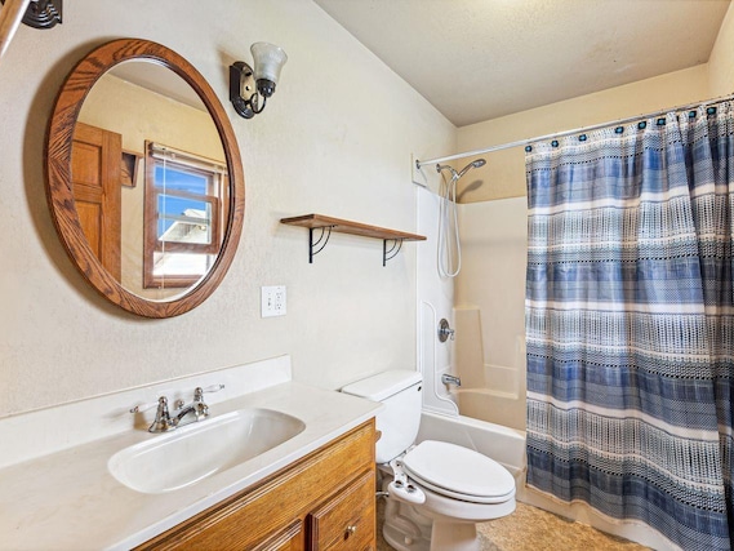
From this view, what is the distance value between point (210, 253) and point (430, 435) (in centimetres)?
163

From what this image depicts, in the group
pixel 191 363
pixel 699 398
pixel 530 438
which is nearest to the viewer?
pixel 191 363

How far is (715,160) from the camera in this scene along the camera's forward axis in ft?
5.25

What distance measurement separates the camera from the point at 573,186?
1.93 meters

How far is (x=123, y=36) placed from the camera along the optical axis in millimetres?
1028

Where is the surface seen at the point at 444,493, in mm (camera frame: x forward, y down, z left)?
(1430, 851, -303)

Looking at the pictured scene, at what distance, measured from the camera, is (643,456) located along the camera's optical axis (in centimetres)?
174

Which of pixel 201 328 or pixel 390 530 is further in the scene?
pixel 390 530

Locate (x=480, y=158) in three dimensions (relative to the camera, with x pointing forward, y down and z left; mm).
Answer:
(2788, -893, -865)

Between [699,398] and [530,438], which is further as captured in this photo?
[530,438]

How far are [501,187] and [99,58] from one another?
8.04ft

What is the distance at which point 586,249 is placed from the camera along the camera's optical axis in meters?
1.89

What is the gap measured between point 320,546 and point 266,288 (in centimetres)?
83

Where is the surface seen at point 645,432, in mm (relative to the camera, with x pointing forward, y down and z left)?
(1732, 746, -1322)

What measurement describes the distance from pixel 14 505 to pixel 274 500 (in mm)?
479

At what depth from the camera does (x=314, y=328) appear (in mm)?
1590

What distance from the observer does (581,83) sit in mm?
2278

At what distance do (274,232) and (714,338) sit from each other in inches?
76.0

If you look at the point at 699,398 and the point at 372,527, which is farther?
the point at 699,398

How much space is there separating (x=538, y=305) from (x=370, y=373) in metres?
0.99

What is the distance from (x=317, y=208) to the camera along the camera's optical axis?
1.61m

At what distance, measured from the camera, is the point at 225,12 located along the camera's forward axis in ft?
4.16

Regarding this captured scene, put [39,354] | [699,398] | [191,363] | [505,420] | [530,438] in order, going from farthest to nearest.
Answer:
[505,420], [530,438], [699,398], [191,363], [39,354]
